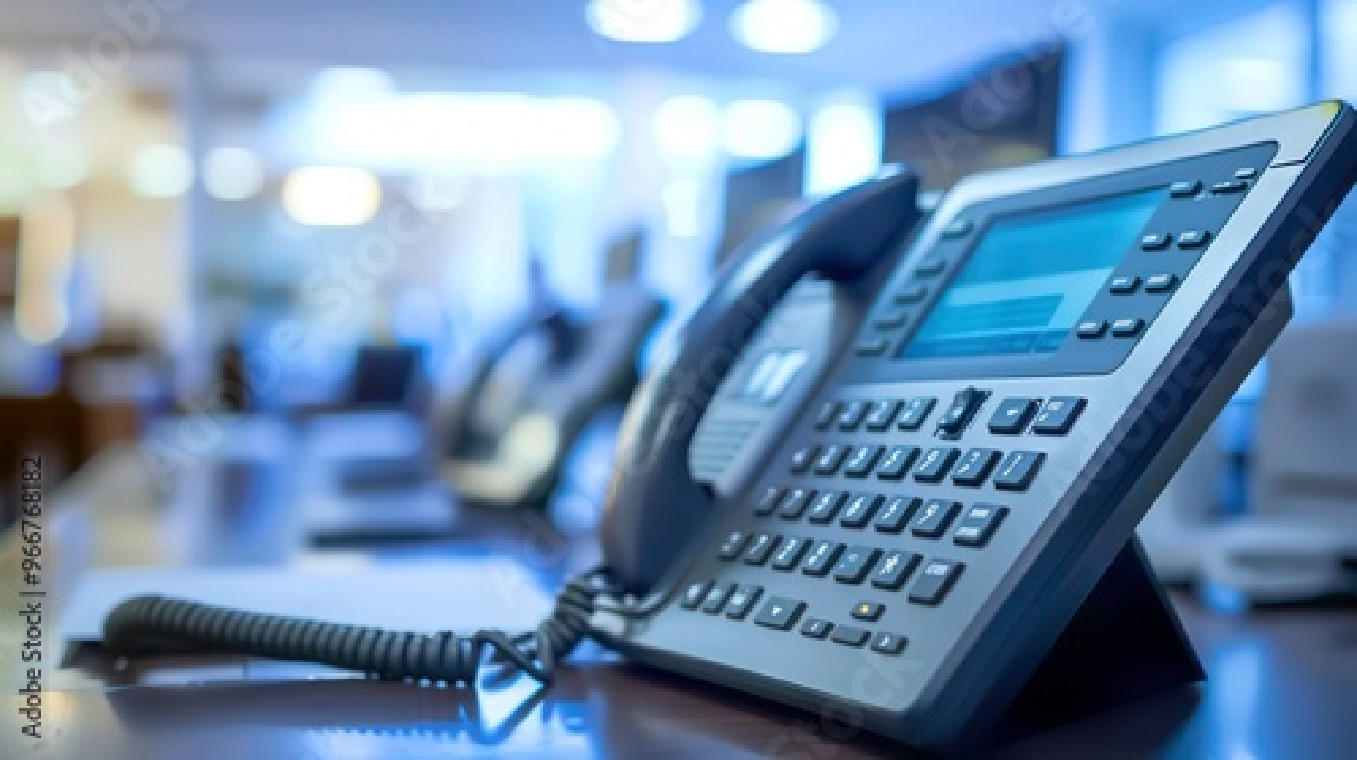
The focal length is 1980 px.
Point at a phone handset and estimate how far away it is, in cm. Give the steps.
Location: (709, 356)
Opposite edges: (606, 557), (894, 166)
Size in the image = √((894 − 606)² + (557 − 166)²) = 486 px
True size ≈ 19.2 cm
Distance = focal length × true size / size in the image = 1980 × 19.2 / 486 = 78.2 cm
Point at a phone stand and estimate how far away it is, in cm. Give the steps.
Location: (1108, 652)
Opposite edges: (1000, 736), (1165, 598)
Size in the image = √((1165 − 1000)² + (736 − 598)²) = 215 px
True size ≈ 7.5 cm
Distance = focal length × true size / size in the image = 1980 × 7.5 / 215 = 69.1 cm
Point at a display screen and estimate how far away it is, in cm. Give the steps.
Location: (1032, 278)
Opposite edges: (905, 356), (1162, 191)
Size in the image = √((1162 − 905)² + (356 − 191)²) = 305 px
True size ≈ 11.1 cm
Distance = focal length × true size / size in the image = 1980 × 11.1 / 305 = 72.1 cm
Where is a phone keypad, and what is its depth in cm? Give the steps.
Location: (886, 508)
Opposite edges: (696, 612), (1081, 400)
Size in the image = √((1081 − 696)² + (612 − 400)²) = 440 px
True size ≈ 14.9 cm
Distance = focal length × true size / size in the image = 1980 × 14.9 / 440 = 67.0 cm
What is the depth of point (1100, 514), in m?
0.616
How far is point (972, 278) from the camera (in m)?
0.756
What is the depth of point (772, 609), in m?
0.677
